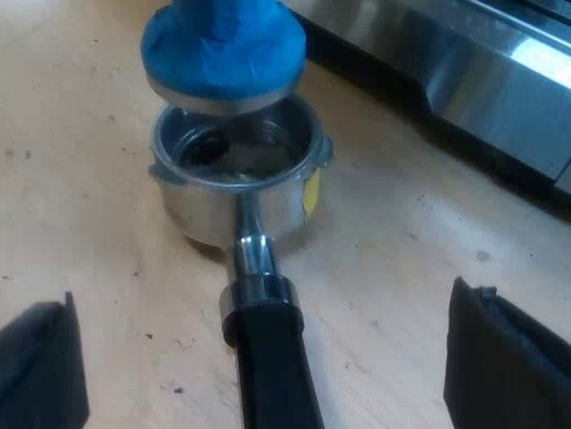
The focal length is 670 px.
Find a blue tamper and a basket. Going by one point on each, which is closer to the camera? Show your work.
Blue tamper: pixel (222, 34), depth ≈ 19.3 cm
Basket: pixel (240, 167), depth ≈ 25.4 cm
Comparison: 19.3 < 25.4
Closer: blue tamper
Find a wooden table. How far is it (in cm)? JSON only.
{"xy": [10, 150], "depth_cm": 27.3}
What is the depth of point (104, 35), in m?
0.32
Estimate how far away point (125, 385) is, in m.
0.21
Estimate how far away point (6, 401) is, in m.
0.08
